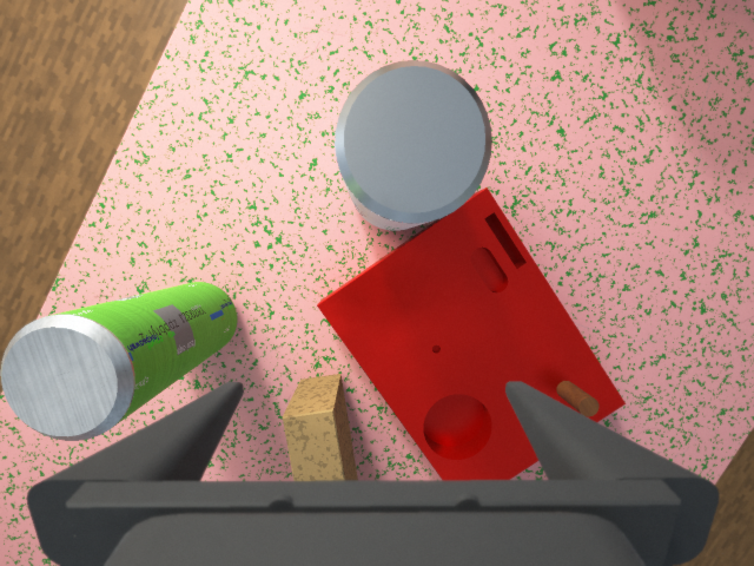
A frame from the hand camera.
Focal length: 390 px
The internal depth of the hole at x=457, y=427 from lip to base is 19 millimeters.
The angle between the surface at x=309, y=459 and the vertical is 90°.
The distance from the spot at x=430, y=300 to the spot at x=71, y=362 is 194 millimeters.
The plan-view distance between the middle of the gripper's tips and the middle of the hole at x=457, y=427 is 103 millimeters.
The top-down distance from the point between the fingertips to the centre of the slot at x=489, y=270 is 85 millimeters.
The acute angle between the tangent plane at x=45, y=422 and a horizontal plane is 0°.
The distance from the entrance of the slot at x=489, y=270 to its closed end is 9 millimeters.
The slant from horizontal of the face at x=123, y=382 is 43°.
